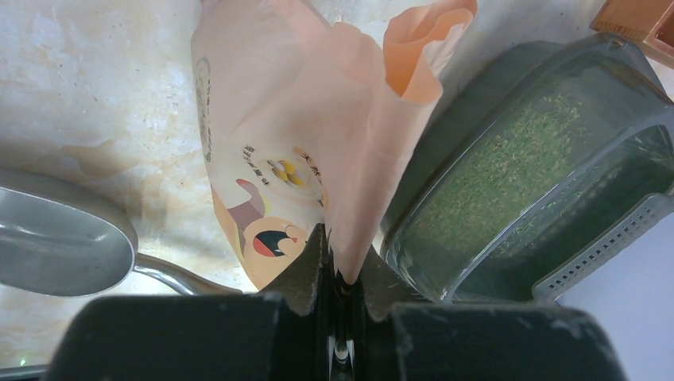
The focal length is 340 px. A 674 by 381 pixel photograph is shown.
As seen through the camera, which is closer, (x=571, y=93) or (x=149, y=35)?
(x=149, y=35)

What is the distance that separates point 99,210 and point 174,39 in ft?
0.39

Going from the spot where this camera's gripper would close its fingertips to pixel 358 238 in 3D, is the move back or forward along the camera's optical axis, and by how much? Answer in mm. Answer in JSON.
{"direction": "back", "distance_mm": 56}

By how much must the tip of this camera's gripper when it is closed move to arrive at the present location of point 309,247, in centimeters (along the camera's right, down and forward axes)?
(-1.1, 0.0, -3.3)

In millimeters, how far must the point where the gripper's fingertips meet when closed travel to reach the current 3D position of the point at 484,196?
138

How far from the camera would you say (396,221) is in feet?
0.94

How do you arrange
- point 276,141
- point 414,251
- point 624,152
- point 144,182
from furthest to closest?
point 624,152, point 414,251, point 144,182, point 276,141

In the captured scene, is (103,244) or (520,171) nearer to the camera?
(520,171)

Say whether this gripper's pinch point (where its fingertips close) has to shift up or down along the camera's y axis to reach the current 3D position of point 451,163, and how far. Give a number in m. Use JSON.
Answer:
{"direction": "up", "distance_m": 0.040}

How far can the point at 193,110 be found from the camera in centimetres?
23.1

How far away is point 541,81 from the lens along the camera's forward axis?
0.23 m

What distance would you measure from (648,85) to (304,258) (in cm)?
24.7

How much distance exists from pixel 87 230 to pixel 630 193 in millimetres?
568

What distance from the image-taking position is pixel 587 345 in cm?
3.1

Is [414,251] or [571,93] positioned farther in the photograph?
[414,251]

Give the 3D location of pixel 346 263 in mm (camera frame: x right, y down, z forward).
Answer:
(1, 20, 96)

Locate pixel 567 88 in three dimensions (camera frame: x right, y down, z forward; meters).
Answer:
(0.148, -0.067, 0.223)

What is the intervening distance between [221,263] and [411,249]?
17.8cm

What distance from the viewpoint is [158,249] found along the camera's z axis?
11.45 inches

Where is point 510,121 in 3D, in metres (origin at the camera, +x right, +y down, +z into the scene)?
(0.116, -0.048, 0.236)

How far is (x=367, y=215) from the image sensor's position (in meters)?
0.09

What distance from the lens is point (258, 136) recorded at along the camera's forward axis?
5.98 inches

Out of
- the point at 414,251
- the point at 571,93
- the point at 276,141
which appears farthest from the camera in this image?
the point at 414,251

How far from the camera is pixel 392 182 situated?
3.39 inches

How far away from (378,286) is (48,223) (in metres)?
0.27

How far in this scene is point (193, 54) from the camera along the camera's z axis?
196mm

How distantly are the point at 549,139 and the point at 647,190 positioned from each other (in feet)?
0.93
